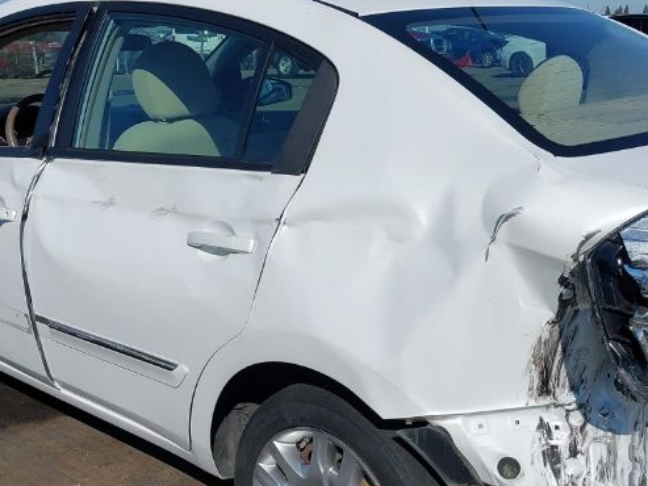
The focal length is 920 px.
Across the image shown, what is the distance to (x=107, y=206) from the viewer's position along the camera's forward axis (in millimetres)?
2802

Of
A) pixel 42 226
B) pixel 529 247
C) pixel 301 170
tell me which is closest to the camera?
pixel 529 247

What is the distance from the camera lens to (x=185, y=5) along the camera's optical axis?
282 cm

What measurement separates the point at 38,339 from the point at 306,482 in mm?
1228

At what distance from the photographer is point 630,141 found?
227 centimetres

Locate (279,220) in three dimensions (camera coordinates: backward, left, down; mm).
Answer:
(-2343, 113, -58)

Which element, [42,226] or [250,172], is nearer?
[250,172]

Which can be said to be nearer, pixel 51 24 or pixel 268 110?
pixel 268 110

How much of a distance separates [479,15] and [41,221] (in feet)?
5.01

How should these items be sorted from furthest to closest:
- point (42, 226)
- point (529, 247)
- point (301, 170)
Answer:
point (42, 226) → point (301, 170) → point (529, 247)

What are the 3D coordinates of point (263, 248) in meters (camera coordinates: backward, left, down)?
(-2.36, 0.15, 0.02)

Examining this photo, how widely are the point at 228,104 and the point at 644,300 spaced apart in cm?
138

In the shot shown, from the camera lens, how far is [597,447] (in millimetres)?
1918

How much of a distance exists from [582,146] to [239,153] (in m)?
0.93

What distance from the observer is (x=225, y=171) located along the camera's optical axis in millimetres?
2527

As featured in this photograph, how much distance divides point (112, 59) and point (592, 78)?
60.1 inches

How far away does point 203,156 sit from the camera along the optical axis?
2.65 m

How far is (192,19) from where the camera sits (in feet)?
9.19

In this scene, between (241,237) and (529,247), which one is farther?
(241,237)

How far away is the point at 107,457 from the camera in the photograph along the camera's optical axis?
11.8 ft

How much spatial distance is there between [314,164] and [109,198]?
0.78 m

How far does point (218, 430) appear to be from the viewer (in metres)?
2.68

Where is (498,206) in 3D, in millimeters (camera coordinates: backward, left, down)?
(-1990, -379, -78)
